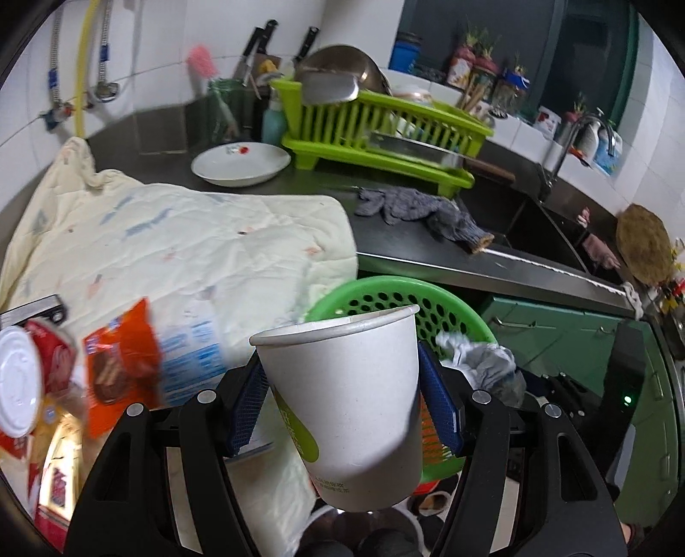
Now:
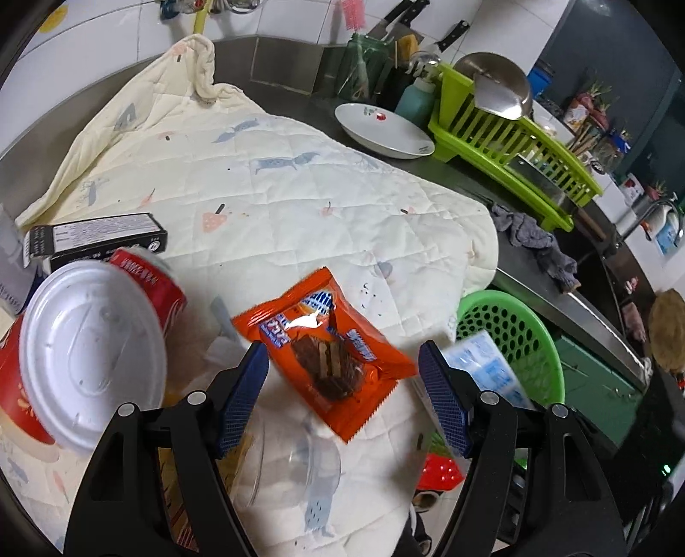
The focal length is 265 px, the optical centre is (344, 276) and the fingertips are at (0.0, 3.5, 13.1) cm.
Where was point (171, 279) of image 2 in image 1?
[56, 335]
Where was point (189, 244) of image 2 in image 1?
[81, 309]
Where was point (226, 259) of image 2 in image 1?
[100, 315]
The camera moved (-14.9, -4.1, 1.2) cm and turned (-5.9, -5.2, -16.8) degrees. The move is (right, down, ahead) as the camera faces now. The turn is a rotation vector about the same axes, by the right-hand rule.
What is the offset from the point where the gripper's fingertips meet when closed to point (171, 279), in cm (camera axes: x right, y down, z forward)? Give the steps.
In image 1: (56, 335)
Lens distortion: too large to triangulate
Estimated depth ≈ 13.3 cm
Right of the camera ≈ -10.3 cm
Down from the camera ≈ 0.1 cm
From the fingertips = (right, down, depth) − fingertips = (-10.3, 0.1, 13.3) − (0.0, 3.5, 13.1) = (-10.3, -3.4, 0.2) cm
Between the fingers? no
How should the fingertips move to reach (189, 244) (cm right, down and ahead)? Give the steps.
In image 1: (81, 309)
Lens distortion: too large to triangulate
Estimated depth ≈ 20.4 cm
Right of the camera ≈ -13.7 cm
Down from the camera ≈ -2.9 cm
From the fingertips = (right, down, depth) − fingertips = (-13.7, -2.9, 20.4) − (0.0, 3.5, 13.1) = (-13.7, -6.4, 7.3) cm
Between the fingers? no
